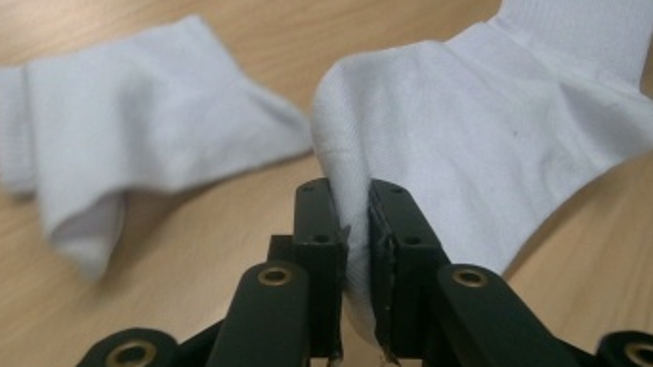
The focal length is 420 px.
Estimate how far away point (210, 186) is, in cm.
18.0
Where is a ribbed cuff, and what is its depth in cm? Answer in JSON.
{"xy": [592, 27], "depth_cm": 19.9}
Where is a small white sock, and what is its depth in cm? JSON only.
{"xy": [140, 113], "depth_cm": 17.4}
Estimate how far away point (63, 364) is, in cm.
14.1
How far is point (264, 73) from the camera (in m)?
0.21
